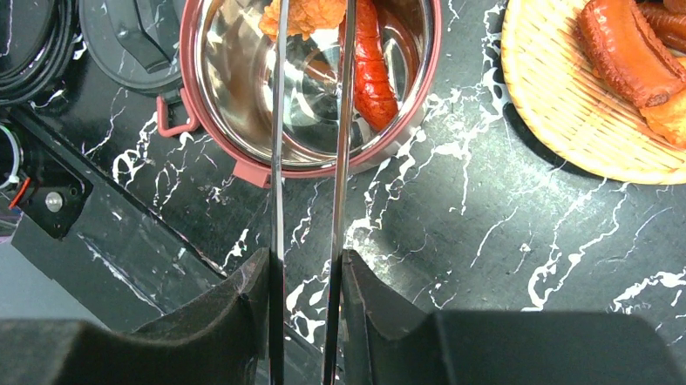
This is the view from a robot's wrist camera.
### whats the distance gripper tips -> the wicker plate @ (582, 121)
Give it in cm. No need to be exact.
around 20 cm

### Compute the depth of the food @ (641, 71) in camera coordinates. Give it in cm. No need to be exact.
around 21 cm

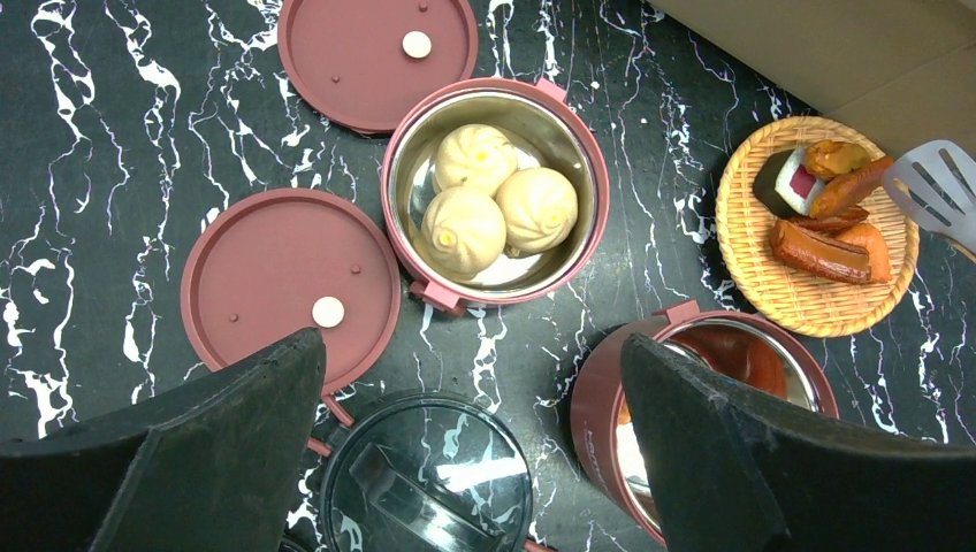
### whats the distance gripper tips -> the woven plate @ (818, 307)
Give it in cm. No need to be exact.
around 36 cm

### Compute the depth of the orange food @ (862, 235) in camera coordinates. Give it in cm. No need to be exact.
around 38 cm

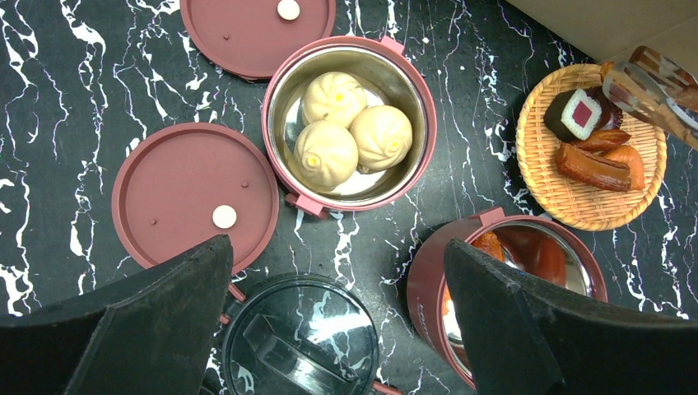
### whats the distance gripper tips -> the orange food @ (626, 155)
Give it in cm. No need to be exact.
around 37 cm

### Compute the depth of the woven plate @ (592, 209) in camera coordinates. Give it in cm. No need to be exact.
around 38 cm

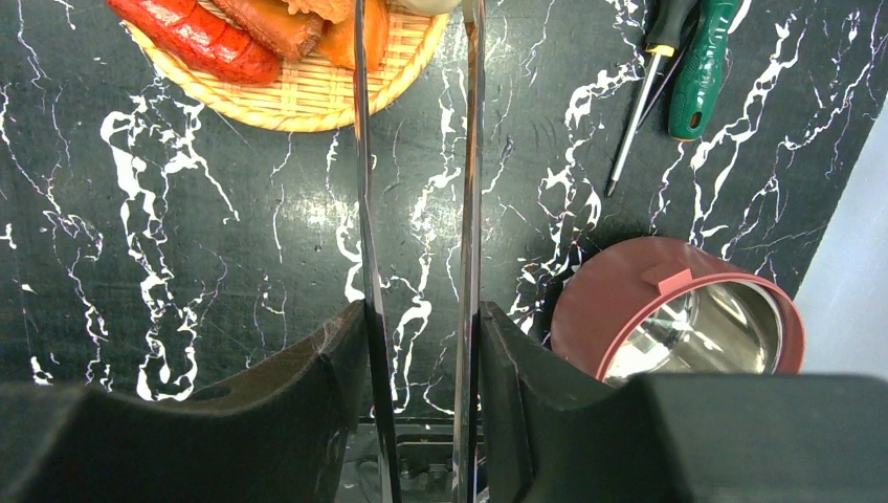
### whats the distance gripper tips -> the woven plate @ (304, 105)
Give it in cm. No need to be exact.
around 17 cm

